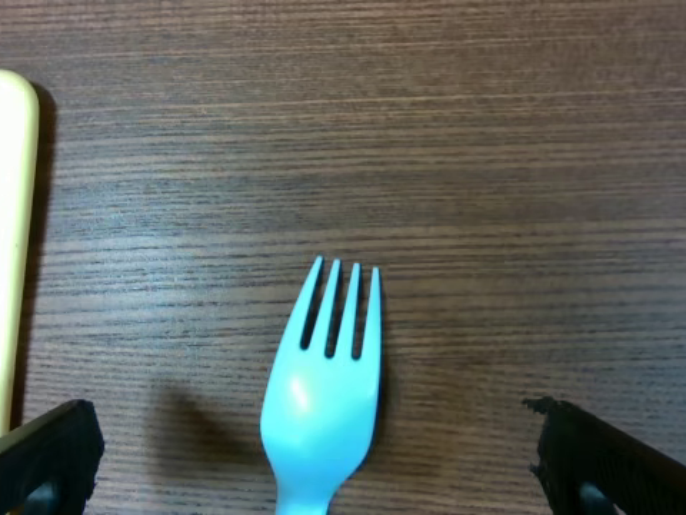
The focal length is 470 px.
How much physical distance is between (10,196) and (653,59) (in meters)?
0.17

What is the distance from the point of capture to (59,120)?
124mm

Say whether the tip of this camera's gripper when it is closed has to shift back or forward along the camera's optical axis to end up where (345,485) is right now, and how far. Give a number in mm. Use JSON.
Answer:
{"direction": "forward", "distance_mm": 19}

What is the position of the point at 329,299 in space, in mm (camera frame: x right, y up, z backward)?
(-4, -11, -117)

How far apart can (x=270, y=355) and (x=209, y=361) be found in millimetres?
16

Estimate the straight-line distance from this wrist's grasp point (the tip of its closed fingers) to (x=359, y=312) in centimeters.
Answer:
3.2

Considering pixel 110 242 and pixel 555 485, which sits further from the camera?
pixel 110 242

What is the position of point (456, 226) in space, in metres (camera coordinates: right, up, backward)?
(0.029, 0.008, -0.121)

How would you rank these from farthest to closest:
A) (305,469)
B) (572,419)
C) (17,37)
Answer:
(17,37) > (305,469) > (572,419)

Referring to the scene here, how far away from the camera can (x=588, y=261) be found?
120 millimetres

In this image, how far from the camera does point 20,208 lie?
0.12 meters

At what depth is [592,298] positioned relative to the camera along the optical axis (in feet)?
0.39

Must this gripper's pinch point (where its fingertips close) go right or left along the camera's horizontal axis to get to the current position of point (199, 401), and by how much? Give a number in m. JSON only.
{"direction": "left", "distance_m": 0.031}

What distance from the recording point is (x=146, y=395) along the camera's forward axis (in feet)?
0.38

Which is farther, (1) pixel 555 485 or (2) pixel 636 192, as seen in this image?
(2) pixel 636 192

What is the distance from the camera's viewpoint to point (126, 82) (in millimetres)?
125

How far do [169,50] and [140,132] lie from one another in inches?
0.96

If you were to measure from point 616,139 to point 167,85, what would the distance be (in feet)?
0.40

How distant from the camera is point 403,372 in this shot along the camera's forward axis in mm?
117

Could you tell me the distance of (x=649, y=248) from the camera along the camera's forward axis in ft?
0.39

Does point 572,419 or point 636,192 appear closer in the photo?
point 572,419

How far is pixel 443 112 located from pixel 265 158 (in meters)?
0.05

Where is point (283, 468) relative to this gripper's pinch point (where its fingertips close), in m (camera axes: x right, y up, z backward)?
(-0.009, -0.015, -0.013)

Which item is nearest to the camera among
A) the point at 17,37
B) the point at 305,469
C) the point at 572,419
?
the point at 572,419

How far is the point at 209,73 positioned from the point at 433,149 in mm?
64

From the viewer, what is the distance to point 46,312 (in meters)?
0.12

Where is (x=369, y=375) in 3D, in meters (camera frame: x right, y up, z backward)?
(0.006, -0.028, -0.112)
